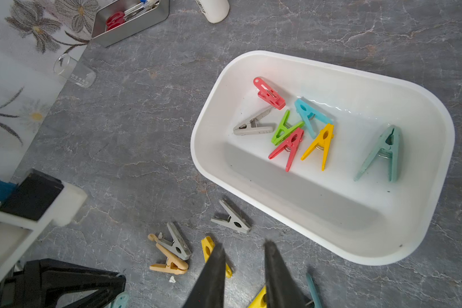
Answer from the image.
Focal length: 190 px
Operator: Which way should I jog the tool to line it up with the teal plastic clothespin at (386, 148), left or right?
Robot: Right.
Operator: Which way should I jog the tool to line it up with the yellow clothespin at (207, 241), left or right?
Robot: Left.
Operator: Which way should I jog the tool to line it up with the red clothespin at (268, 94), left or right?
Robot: Right.
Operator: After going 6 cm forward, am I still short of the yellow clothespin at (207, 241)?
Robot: Yep.
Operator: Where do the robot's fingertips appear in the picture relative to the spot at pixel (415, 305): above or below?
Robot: Above.
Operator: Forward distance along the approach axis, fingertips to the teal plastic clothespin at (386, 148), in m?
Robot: 0.130 m.
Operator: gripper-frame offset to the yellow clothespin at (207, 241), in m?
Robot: 0.046 m to the left, 0.136 m down and 0.117 m forward.
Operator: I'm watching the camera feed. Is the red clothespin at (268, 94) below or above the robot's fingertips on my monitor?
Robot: Above.
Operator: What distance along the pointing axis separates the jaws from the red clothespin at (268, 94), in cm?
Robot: 20.8 cm.
